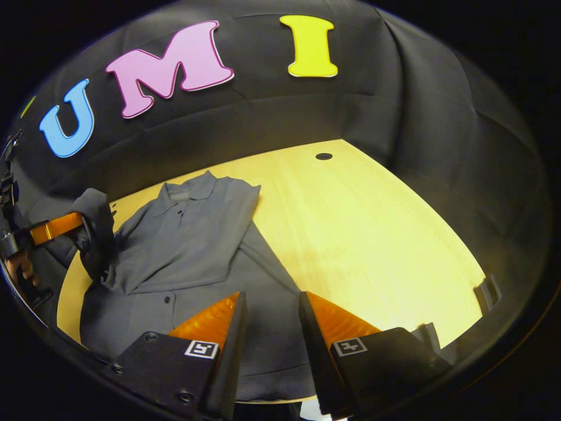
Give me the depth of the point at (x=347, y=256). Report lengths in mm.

262

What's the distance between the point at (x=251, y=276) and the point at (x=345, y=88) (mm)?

666

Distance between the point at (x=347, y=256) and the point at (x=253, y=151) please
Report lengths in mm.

519

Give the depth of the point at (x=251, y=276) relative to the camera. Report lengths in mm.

262

